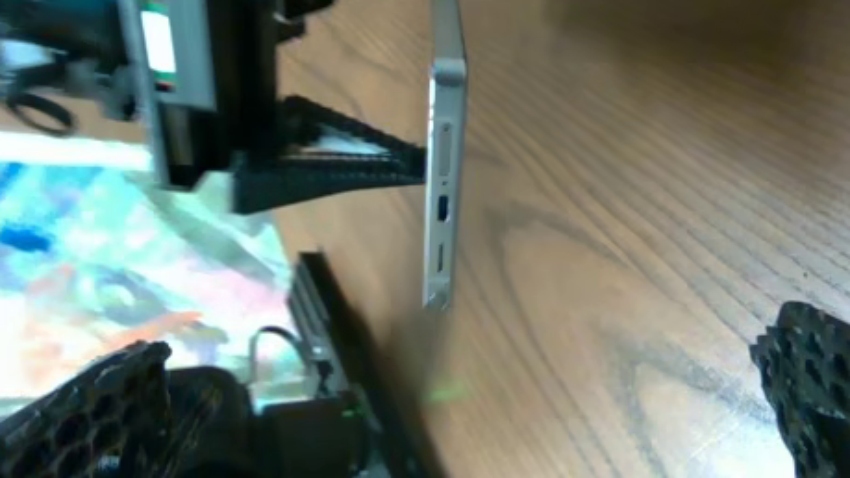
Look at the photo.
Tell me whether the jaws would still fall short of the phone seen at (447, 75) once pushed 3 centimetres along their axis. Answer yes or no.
Yes

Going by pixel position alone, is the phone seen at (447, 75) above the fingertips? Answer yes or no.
Yes

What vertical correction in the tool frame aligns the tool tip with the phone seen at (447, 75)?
Up 2.6 centimetres

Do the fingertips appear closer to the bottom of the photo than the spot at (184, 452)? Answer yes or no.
No

